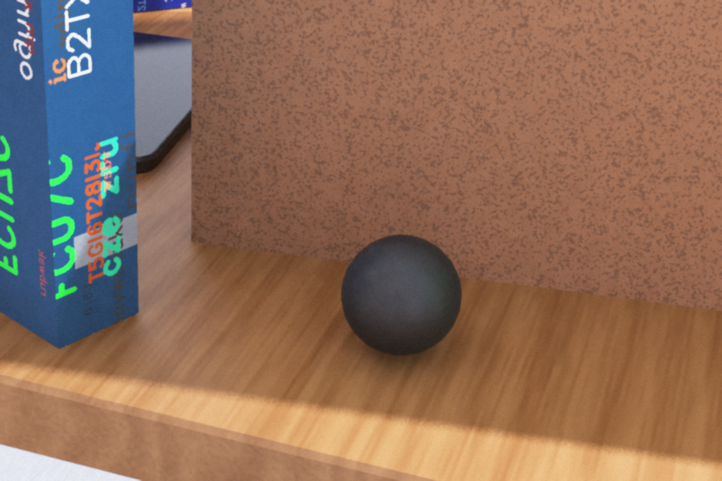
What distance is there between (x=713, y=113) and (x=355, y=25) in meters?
0.13

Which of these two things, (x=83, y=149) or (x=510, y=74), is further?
(x=510, y=74)

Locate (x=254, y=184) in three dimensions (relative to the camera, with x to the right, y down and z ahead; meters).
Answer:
(-0.042, -0.022, 0.536)

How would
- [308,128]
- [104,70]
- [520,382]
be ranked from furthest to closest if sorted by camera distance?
[308,128]
[520,382]
[104,70]

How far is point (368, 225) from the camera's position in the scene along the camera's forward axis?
536 millimetres

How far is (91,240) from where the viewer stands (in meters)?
0.47

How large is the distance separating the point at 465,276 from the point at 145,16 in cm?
33.4

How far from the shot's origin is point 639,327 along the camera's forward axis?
20.25 inches

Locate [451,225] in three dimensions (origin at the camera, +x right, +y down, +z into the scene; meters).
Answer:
(0.035, -0.006, 0.530)

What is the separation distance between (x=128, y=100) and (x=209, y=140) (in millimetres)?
74

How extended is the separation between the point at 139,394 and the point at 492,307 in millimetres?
143

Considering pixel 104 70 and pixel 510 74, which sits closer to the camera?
pixel 104 70

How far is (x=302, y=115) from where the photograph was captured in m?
0.52

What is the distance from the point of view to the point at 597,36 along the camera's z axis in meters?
0.49

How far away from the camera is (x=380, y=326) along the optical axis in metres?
0.47

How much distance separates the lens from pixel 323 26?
501 mm

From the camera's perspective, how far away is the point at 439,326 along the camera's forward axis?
46.8 centimetres

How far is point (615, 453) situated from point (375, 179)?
0.15 metres

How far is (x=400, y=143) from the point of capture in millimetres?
518

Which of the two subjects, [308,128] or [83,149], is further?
[308,128]

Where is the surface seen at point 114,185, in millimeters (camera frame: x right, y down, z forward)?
(-85, -19, 468)

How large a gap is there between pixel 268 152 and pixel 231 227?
0.04 metres

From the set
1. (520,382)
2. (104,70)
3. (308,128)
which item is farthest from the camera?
(308,128)
